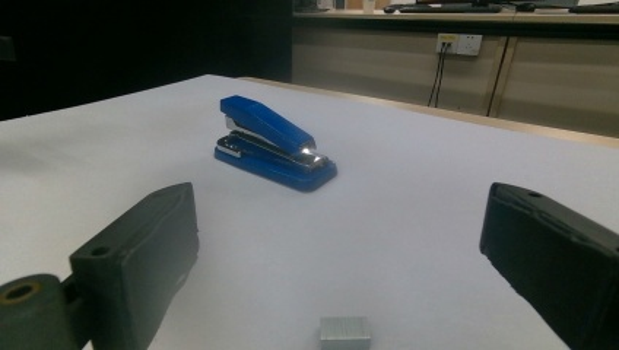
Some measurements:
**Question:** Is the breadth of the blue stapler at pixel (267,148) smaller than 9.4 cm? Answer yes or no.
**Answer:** Yes

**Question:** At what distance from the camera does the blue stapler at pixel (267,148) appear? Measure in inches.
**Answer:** Approximately 12.0 in

